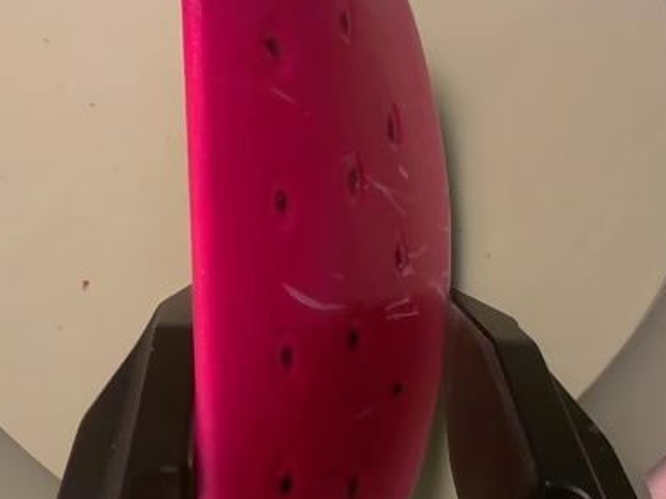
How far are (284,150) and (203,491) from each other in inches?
1.52

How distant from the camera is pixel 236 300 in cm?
7.2

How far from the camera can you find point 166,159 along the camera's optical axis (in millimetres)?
134

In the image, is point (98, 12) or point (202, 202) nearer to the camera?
point (202, 202)

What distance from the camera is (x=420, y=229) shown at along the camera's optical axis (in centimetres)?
10.1

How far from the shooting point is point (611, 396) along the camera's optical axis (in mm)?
129

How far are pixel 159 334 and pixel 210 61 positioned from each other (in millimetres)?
43

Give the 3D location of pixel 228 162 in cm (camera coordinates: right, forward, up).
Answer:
(-1.1, 7.0, 0.9)

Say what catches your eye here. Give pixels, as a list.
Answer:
- wedge (312, 183)

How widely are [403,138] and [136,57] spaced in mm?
68

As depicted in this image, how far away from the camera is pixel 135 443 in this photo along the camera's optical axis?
7.6cm

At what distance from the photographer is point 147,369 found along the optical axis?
3.45 inches

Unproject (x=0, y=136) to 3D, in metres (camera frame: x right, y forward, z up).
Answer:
(-0.073, 0.143, 0.025)

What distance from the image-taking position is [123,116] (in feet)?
0.45

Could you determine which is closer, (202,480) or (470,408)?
(202,480)

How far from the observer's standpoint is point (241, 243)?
7.2 cm

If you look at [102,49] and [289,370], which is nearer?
[289,370]

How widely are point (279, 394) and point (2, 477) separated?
0.357 feet
